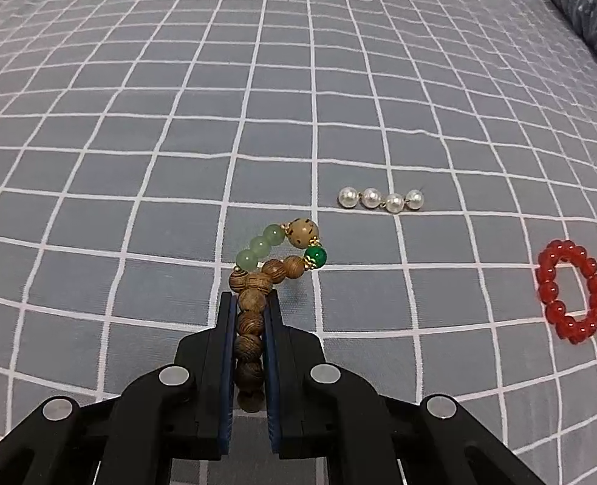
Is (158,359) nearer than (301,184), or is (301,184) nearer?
(158,359)

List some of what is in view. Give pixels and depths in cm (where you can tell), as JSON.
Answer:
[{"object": "red bracelet", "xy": [572, 292]}, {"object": "wooden bead bracelet", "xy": [271, 271]}, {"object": "bed", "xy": [189, 61], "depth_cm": 27.7}]

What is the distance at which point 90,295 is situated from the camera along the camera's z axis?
0.164m

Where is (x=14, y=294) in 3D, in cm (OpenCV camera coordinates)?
(-14.9, 3.1, 15.5)

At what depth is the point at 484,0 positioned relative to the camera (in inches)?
18.96

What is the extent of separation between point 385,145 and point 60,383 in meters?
0.244

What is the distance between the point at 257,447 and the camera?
0.476 ft

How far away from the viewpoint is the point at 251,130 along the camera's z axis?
240mm

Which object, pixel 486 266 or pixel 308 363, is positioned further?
pixel 486 266

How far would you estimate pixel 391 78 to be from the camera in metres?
0.299

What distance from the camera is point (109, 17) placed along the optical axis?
0.315m

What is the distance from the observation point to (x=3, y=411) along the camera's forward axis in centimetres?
12.8

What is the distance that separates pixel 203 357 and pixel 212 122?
0.191 meters

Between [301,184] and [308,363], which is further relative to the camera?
[301,184]

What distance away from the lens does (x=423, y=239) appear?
0.211m

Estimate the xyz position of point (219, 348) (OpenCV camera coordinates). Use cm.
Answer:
(-1.9, 2.7, 9.0)

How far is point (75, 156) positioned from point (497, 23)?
0.579m

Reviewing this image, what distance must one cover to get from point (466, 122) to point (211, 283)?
24.2cm
